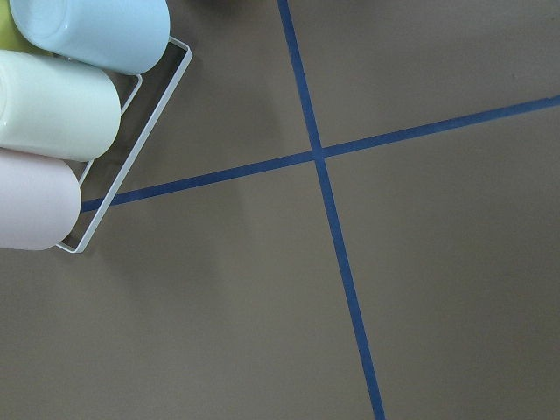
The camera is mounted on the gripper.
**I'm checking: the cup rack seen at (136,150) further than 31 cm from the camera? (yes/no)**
Yes

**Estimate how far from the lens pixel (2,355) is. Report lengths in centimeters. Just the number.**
39.8

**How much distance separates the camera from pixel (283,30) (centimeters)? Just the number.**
40.8

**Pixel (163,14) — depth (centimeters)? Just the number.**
30.8

